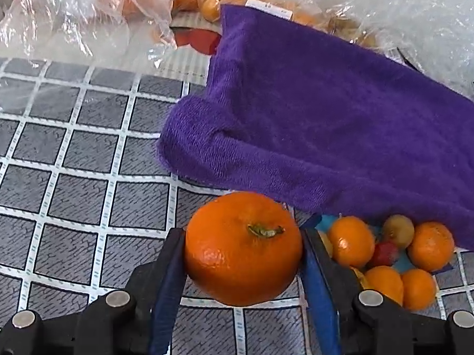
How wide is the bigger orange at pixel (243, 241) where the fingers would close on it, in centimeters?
about 3.9 cm

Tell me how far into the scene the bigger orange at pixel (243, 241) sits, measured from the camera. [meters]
about 0.101 m

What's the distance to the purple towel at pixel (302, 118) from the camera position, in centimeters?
about 28.7 cm

